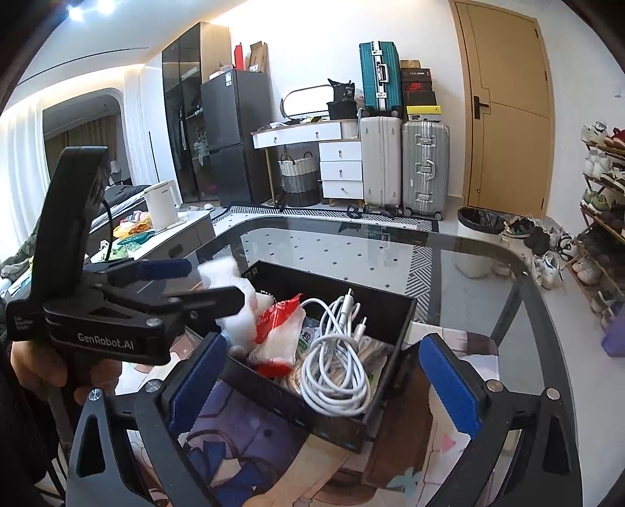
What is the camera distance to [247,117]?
1.726 metres

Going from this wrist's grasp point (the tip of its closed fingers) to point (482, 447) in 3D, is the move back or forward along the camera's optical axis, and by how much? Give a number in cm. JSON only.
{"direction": "back", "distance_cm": 9.1}

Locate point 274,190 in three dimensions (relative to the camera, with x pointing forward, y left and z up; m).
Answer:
(2.175, 0.475, 0.776)

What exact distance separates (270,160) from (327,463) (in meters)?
2.239

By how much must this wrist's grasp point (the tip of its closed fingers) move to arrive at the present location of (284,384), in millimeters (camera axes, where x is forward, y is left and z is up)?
(14, 27, -37)

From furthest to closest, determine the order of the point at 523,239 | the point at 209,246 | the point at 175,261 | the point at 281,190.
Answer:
the point at 281,190, the point at 523,239, the point at 209,246, the point at 175,261

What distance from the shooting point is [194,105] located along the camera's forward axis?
5.841 feet

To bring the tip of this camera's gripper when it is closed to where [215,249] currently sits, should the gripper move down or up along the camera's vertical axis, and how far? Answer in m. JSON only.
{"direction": "up", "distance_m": 0.085}

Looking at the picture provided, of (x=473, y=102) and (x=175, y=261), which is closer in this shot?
(x=175, y=261)

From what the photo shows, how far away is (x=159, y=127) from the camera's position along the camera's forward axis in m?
2.046

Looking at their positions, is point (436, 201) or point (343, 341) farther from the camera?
point (436, 201)

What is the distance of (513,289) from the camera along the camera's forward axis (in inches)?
11.44

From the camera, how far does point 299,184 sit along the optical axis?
1.849m

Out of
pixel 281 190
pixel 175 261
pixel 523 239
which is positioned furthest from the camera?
pixel 281 190

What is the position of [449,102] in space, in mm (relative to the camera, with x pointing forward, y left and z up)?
(1344, -980, 1324)

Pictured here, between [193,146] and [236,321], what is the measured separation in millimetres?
2747

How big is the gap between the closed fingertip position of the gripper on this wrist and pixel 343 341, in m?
0.026

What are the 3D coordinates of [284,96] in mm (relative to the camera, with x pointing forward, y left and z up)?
(1750, 358, 1596)

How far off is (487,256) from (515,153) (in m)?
1.798

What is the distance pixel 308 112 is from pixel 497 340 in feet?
7.061

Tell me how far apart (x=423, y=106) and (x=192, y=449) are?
1.840m

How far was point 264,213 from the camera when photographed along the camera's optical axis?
1.922 m

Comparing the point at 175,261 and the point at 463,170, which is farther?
the point at 463,170

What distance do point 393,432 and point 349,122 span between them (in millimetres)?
1767

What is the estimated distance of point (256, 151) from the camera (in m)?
1.919

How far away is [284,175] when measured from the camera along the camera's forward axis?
6.138 ft

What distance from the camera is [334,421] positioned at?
4.61 inches
